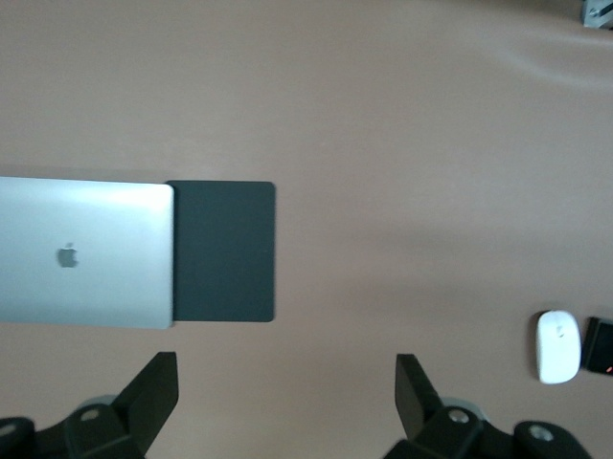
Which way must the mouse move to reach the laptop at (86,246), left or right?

left

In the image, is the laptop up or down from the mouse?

up

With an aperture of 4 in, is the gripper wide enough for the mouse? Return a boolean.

true

